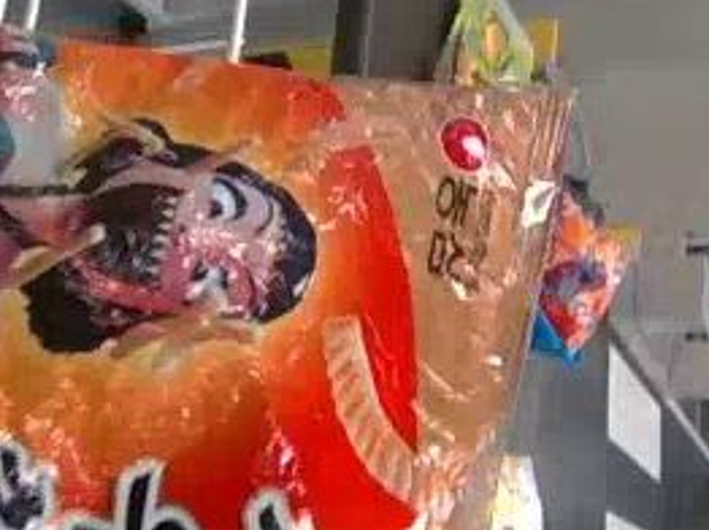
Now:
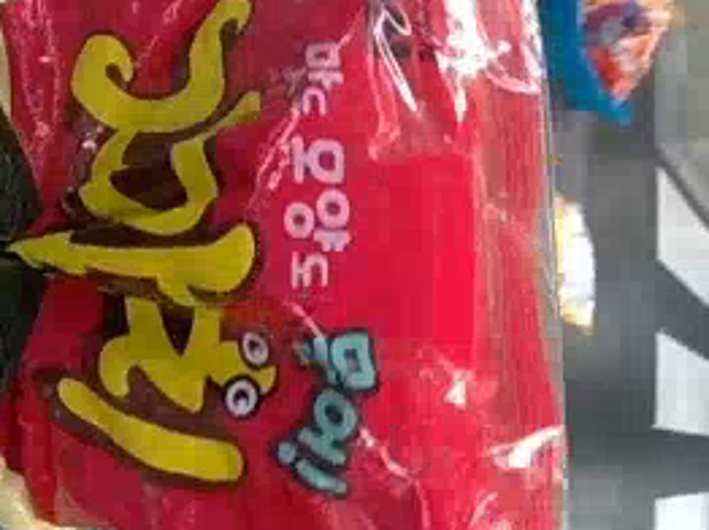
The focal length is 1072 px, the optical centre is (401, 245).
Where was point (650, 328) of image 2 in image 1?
[600, 506]
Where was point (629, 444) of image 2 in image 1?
out of view
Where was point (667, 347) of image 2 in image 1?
[615, 528]
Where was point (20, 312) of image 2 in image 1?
moved
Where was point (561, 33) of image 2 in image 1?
hidden
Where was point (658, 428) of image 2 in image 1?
out of view
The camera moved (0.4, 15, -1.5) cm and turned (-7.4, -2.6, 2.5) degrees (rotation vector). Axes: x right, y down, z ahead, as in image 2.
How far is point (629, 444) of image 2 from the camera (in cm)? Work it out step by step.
Same point in image 1: out of view, so can't triangulate
Depth ≈ 530.2 cm
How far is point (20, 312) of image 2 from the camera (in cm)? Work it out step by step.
Same point in image 1: it moved, so can't triangulate
Depth ≈ 16.3 cm
